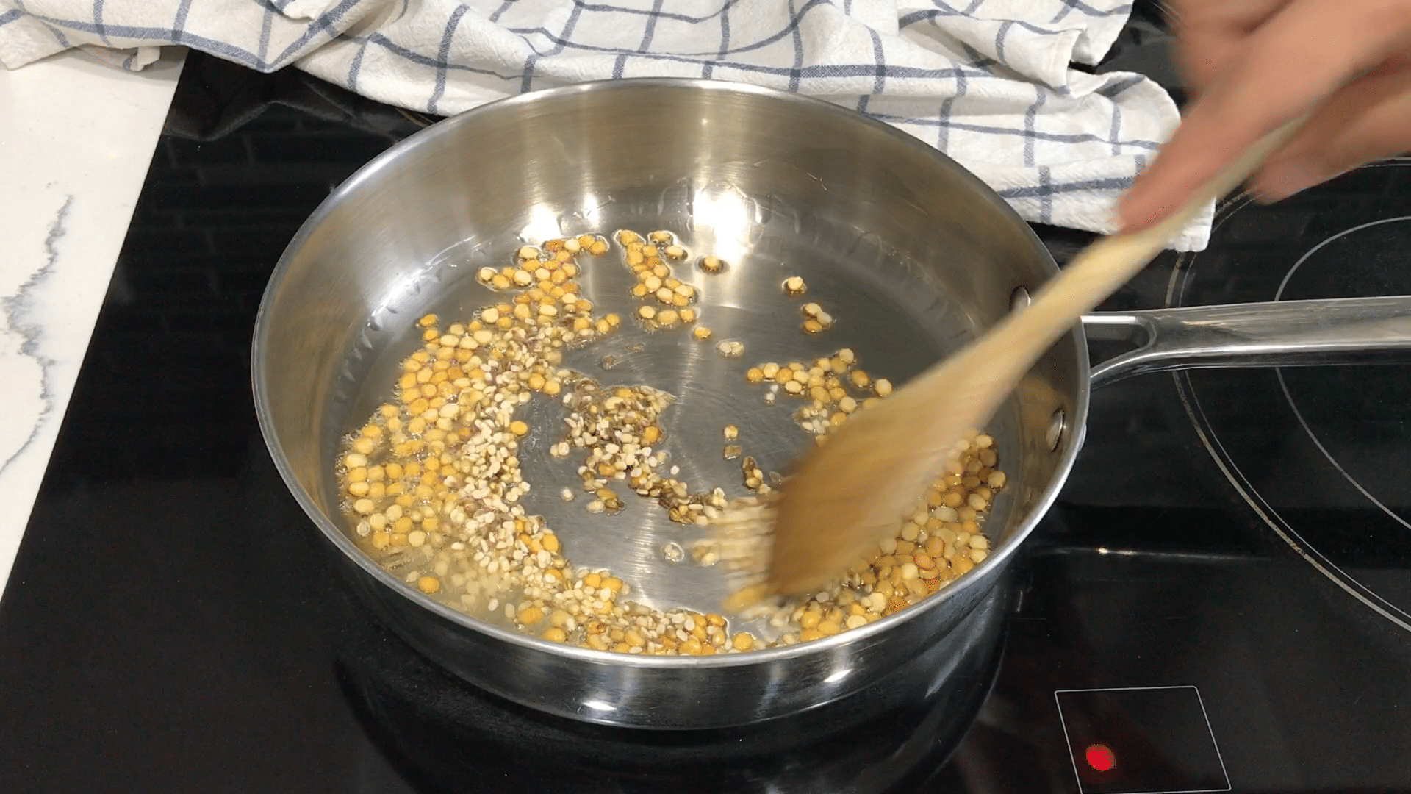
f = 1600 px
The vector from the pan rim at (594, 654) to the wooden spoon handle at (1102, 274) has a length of 7.5 inches.
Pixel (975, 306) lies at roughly 26.8 inches from the camera.
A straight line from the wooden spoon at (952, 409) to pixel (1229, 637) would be 5.7 inches long.
